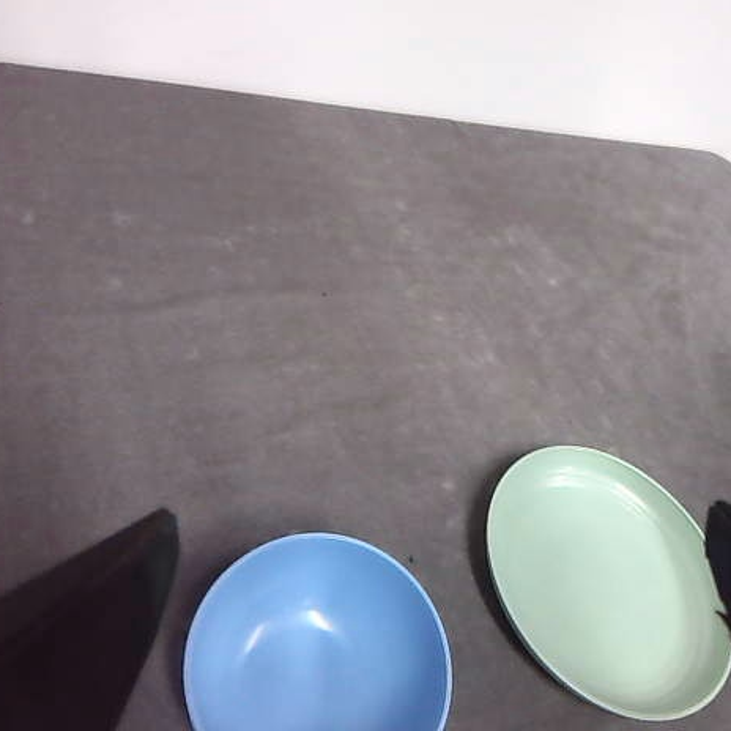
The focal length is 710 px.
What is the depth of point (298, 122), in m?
0.763
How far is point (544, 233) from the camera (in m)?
0.815
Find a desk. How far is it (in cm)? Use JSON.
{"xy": [323, 290], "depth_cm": 61.2}
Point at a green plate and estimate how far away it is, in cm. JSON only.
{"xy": [610, 580], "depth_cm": 52.2}
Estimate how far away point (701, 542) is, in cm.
56.3
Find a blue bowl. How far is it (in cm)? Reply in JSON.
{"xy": [317, 637], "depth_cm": 41.3}
